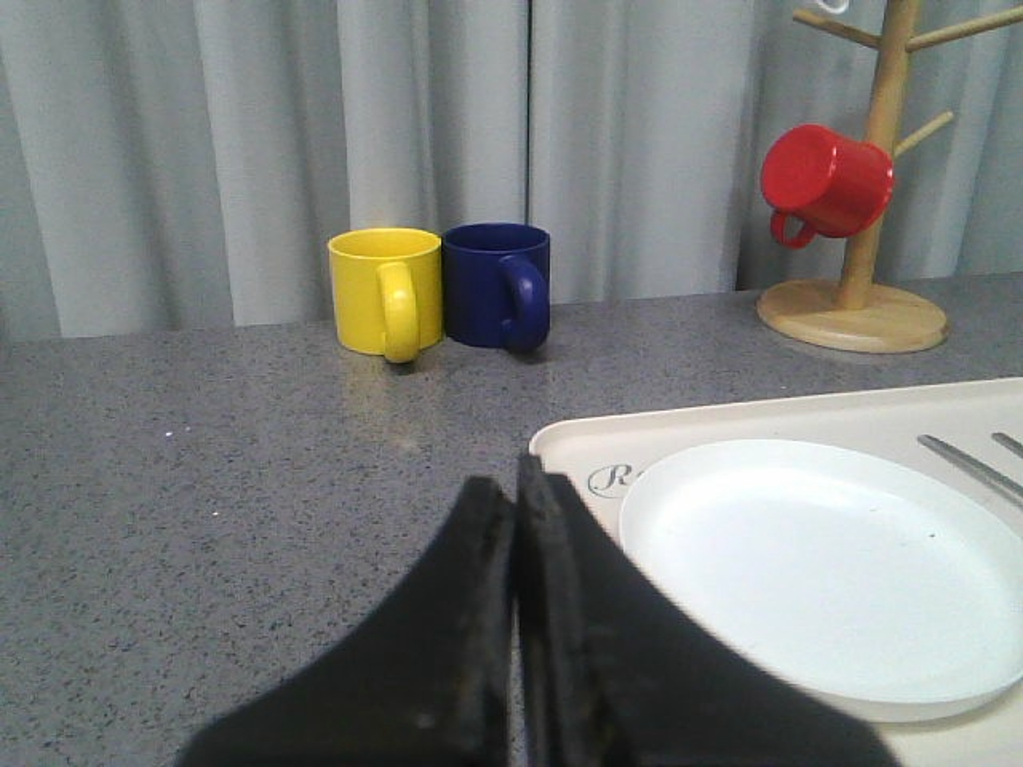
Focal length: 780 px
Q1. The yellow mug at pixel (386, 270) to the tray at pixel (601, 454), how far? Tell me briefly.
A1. ~0.217m

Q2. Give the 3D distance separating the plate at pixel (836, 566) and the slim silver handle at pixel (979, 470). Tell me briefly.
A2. About 0.139m, straight-line.

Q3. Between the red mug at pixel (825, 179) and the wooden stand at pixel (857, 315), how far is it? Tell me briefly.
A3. Around 0.151m.

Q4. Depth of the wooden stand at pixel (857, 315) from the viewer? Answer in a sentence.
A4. It's about 0.654m away.

